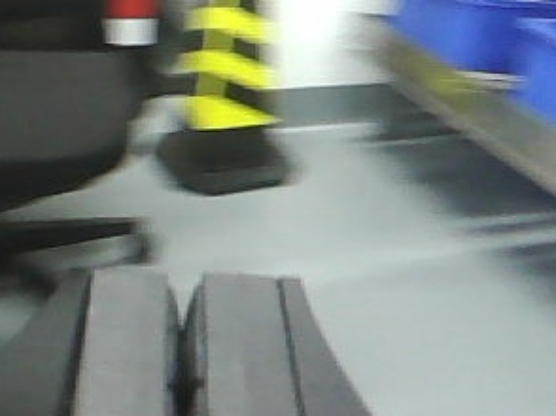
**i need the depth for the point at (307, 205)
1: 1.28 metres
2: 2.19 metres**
2: 2.19 metres

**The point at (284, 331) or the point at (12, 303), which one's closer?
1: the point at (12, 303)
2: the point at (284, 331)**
2: the point at (284, 331)

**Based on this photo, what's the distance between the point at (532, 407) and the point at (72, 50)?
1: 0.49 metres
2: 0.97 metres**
2: 0.97 metres

